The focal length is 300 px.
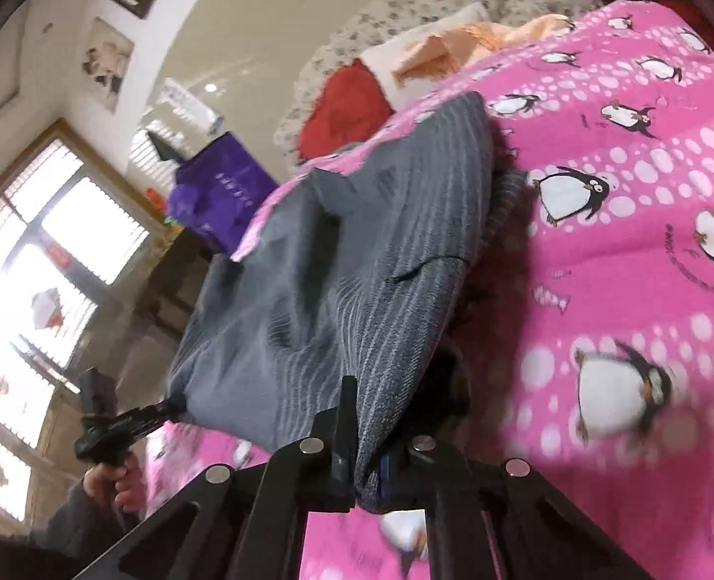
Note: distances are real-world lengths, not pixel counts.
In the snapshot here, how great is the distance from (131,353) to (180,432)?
2330mm

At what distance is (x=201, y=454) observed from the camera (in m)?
0.29

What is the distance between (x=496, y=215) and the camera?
0.17 meters

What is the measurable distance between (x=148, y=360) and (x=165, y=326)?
0.35 meters

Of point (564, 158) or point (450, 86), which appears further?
point (450, 86)

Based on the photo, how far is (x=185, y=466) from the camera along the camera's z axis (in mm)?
300

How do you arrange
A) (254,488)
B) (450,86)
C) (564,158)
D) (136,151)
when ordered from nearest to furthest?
(254,488), (564,158), (450,86), (136,151)

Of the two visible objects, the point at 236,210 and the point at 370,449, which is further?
the point at 236,210

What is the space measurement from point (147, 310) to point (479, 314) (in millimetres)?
2629

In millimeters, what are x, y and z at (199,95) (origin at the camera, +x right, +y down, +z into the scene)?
(-899, -1137, 1309)

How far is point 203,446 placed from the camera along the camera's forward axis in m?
0.30

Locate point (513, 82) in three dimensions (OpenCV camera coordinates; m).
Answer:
(0.167, -0.227, 0.237)

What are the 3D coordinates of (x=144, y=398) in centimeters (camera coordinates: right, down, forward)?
(-183.8, 91.1, 201.3)

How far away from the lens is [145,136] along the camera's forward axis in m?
1.63

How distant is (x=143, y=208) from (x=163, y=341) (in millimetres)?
1232

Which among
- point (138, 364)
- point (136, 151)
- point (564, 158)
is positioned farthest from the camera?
point (138, 364)

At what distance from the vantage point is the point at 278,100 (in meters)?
1.24

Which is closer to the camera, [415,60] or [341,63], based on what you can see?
[415,60]

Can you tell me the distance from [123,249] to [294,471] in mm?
2872

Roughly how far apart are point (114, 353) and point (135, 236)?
1.04 m

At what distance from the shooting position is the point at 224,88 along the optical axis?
1249mm

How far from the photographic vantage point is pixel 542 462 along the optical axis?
0.315 ft

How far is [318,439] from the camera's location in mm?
81
